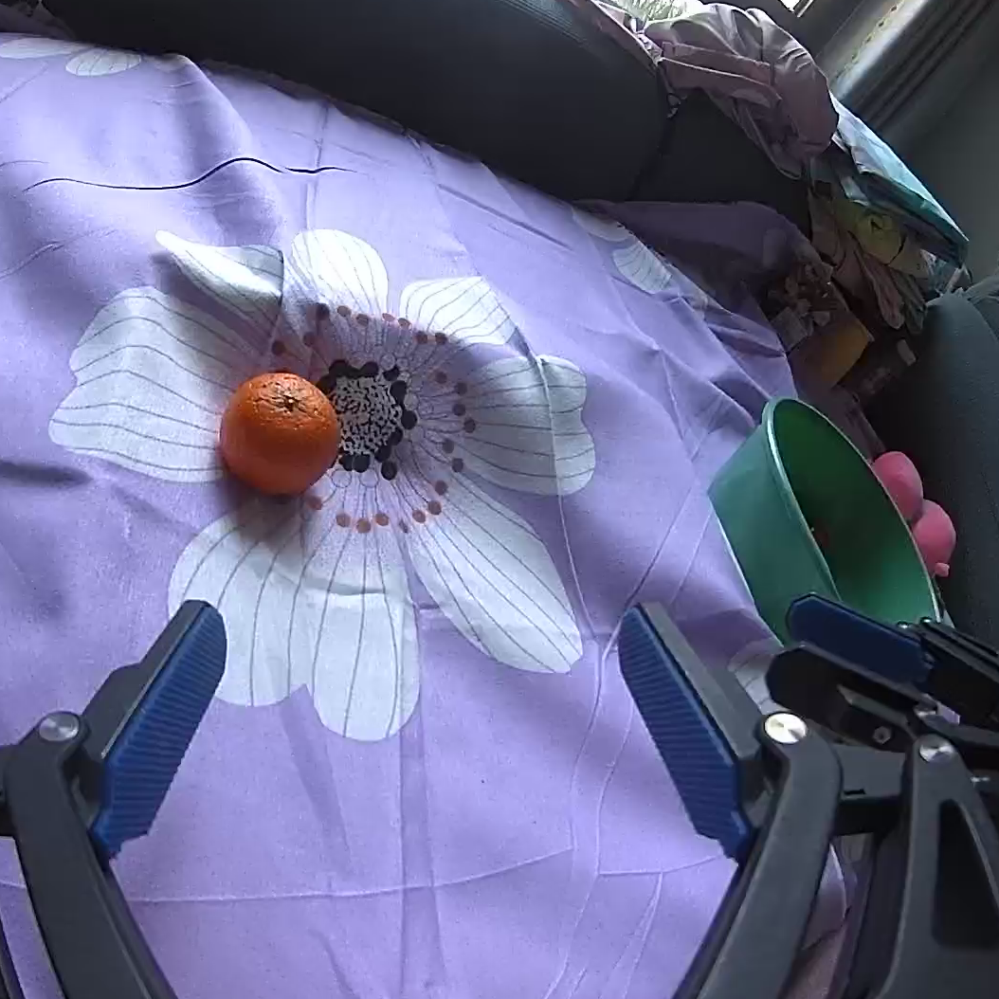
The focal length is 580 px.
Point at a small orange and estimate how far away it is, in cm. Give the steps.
Pixel: (277, 423)
Edges: (239, 478), (317, 388)
Size in pixels = sqrt((317 - 239)^2 + (478 - 388)^2) = 119 px
True size: about 4.0 cm
Depth = focal length * true size / size in pixels = 580 * 4.0 / 119 = 19.5 cm
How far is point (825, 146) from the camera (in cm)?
52.6
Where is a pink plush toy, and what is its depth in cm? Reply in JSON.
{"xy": [903, 470], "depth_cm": 52.5}
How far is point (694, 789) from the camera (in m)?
0.07
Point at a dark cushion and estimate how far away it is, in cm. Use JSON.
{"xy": [477, 21], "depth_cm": 44.8}
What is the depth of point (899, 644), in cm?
13.7
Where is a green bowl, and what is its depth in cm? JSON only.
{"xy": [788, 513], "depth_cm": 23.3}
